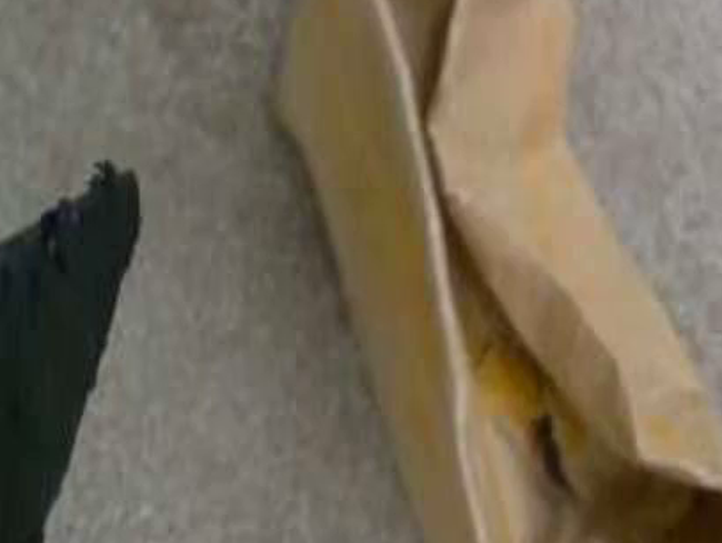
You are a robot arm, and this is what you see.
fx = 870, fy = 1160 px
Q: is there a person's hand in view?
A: No, no hand visible.
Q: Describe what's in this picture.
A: A creased tan cardboard or paper item with yellowish stains lies open on a speckled grey surface, with a dark, rough-edged gripper finger coming in from the left.
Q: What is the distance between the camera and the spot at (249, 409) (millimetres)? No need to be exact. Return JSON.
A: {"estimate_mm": 217}
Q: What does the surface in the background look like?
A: It's a speckled grey surface, maybe carpet.
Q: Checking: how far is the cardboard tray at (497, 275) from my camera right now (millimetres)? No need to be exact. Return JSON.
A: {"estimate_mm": 218}
